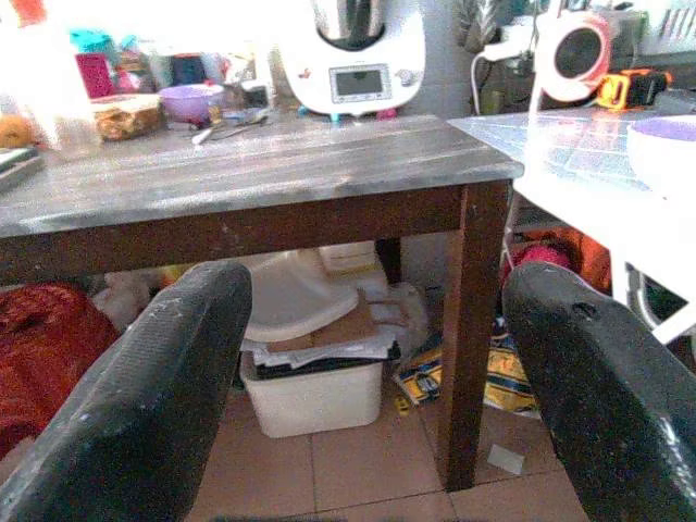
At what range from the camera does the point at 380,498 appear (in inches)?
36.09

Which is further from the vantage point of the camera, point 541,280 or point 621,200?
point 621,200

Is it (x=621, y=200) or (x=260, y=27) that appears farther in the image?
(x=260, y=27)

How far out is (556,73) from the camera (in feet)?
2.68

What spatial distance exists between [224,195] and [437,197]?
267 mm

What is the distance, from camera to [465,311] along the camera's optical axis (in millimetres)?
673

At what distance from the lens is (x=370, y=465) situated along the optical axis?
0.98 meters

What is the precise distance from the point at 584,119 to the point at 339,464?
2.810 feet

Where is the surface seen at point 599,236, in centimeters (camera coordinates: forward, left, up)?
(43.1, -24.1, 2.2)

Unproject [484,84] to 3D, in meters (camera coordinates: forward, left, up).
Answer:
(1.071, -0.318, 0.424)

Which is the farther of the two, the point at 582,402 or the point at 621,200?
the point at 621,200

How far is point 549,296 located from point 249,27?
1139 mm

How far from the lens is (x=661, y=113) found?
2.529 ft

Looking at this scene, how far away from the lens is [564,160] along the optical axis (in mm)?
561

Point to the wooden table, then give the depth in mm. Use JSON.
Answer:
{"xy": [272, 174], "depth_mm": 583}

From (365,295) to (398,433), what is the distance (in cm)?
33.6

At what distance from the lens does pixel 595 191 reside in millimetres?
459

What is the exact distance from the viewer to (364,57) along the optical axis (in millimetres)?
874
